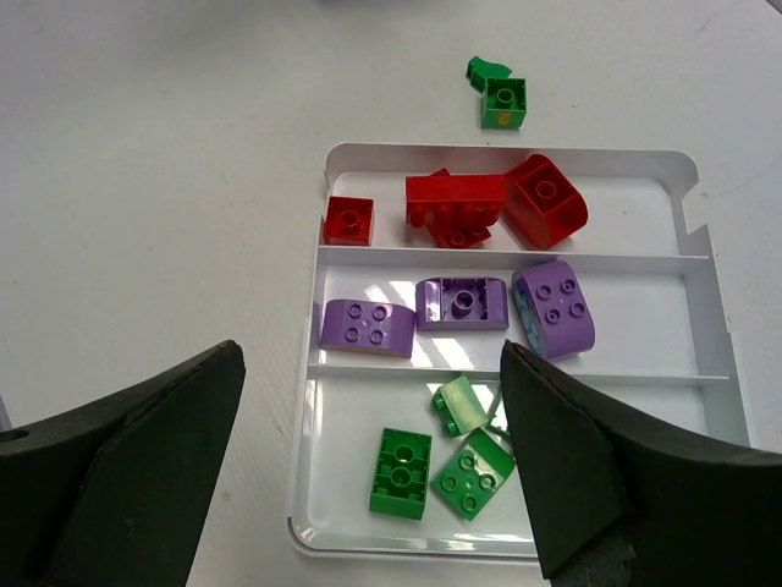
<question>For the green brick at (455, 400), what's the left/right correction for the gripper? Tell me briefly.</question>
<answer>It comes to 45 mm to the right.</answer>
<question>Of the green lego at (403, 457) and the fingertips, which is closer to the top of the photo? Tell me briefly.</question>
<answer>The fingertips are nearer the top of the photo than the green lego at (403, 457).</answer>
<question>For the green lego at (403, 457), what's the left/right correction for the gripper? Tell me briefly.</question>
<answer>It comes to 14 mm to the right.</answer>
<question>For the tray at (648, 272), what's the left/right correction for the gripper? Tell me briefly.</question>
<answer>It comes to 189 mm to the right.</answer>
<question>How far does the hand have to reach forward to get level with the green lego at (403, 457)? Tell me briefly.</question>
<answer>That'd be 34 mm.</answer>
